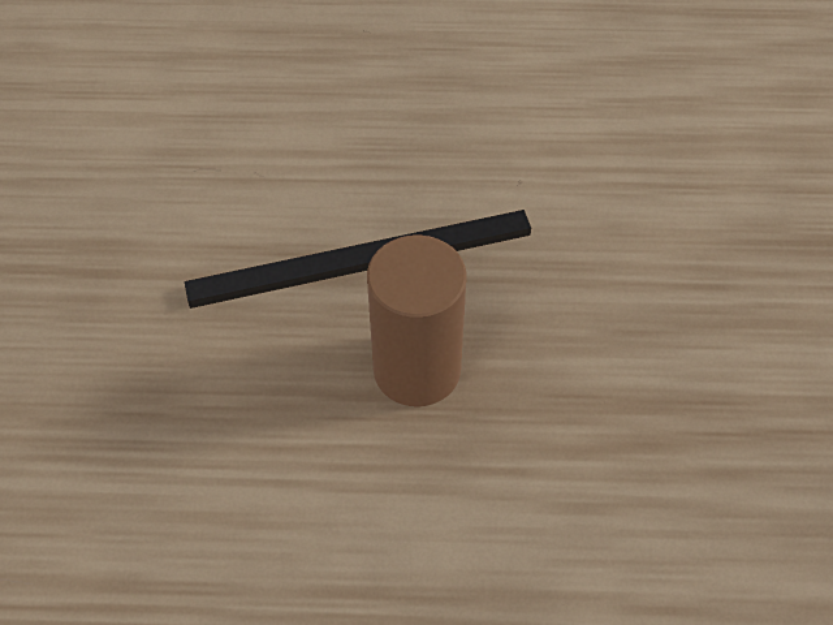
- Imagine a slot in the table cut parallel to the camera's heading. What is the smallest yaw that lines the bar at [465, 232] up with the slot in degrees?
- about 76°
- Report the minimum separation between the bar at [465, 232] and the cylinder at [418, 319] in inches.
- about 1.1 in
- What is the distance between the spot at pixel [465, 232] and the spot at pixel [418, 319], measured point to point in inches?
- about 3.2 in
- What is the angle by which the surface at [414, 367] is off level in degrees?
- about 90°
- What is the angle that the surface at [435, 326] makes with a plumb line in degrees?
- about 0°
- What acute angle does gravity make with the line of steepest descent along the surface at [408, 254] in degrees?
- about 90°
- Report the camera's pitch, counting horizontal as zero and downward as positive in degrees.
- about 57°
